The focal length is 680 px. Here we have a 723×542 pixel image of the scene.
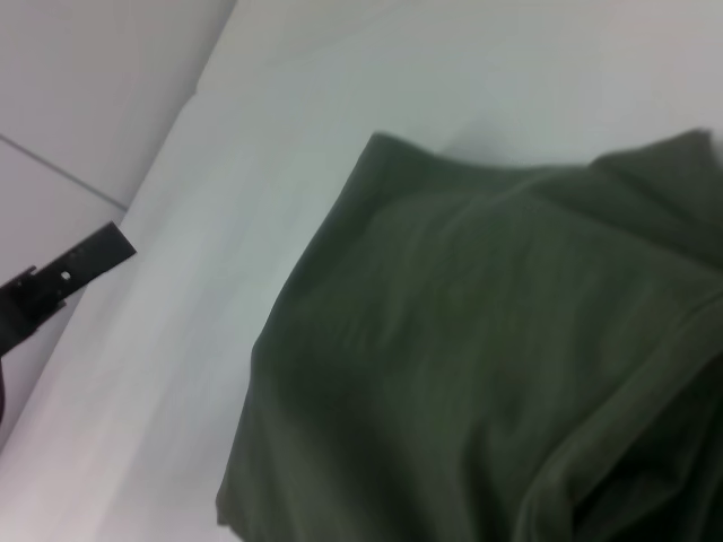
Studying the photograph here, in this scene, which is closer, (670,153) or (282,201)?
(670,153)

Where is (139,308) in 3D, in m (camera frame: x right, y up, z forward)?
(-0.216, -0.033, 0.652)

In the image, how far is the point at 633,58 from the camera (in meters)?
0.327

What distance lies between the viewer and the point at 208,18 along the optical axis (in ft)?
2.935

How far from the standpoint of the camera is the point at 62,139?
2.613ft

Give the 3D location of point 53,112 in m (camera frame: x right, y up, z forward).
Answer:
(-0.358, 0.185, 0.787)

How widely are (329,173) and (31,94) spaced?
18.18 inches

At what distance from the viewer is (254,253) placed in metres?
0.526

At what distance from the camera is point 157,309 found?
24.28 inches

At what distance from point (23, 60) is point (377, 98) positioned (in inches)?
19.08

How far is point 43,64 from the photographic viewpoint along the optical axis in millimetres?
775

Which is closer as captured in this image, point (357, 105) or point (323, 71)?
point (357, 105)

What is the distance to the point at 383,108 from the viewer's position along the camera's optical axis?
0.479 m

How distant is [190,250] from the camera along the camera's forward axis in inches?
24.62

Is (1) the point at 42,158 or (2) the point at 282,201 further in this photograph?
(1) the point at 42,158

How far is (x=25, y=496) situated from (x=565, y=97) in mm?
592

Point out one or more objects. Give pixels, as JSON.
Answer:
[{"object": "shirt", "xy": [487, 361]}]

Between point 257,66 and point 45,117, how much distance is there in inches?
10.16
